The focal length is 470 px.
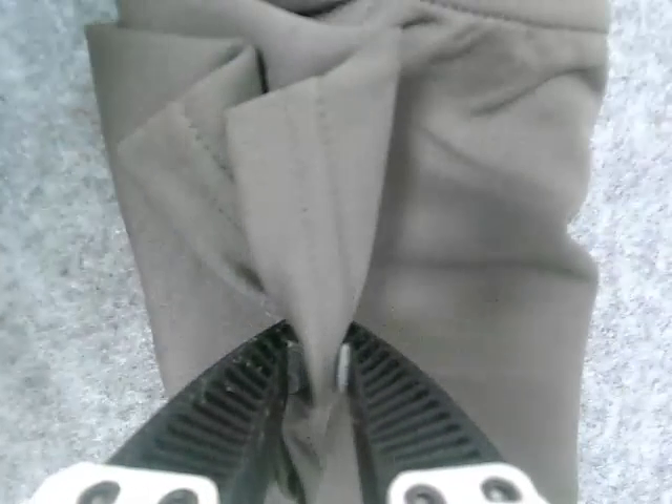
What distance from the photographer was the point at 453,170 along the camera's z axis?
136 millimetres

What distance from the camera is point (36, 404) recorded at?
142 millimetres

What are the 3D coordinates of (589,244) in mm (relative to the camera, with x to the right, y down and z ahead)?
(83, -3, 162)

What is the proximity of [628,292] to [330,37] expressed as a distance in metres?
0.136

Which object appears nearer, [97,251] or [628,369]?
[97,251]

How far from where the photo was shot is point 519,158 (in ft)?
0.448

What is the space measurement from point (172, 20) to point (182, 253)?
0.193 feet

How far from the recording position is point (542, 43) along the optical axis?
0.425 feet

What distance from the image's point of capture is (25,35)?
0.382 feet

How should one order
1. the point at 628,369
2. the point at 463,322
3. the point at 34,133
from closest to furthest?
the point at 34,133 → the point at 463,322 → the point at 628,369

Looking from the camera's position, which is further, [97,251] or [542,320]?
[542,320]

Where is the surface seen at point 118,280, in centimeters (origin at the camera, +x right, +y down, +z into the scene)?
(-6.5, 0.8, 13.6)

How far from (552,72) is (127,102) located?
11.4cm

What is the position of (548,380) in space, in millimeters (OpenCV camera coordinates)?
(69, 44, 162)

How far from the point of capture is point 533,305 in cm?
15.4

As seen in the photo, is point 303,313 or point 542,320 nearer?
point 303,313

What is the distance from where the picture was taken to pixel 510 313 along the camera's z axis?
0.503 feet

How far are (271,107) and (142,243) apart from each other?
5.2 centimetres

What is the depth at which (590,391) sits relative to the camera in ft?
0.590

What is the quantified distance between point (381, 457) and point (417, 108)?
9.1 centimetres

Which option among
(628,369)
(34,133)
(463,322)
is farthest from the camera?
(628,369)

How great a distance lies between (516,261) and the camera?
149mm

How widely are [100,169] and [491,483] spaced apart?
0.389 ft
